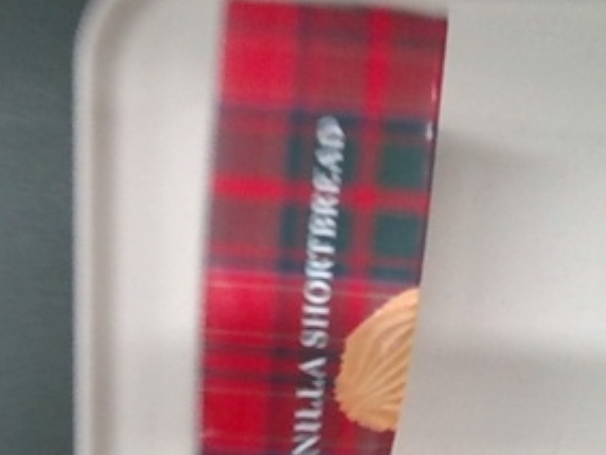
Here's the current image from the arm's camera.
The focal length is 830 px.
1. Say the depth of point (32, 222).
roughly 24.3 cm
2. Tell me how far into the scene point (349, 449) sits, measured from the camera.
roughly 14.9 cm
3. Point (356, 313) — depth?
roughly 15.0 cm
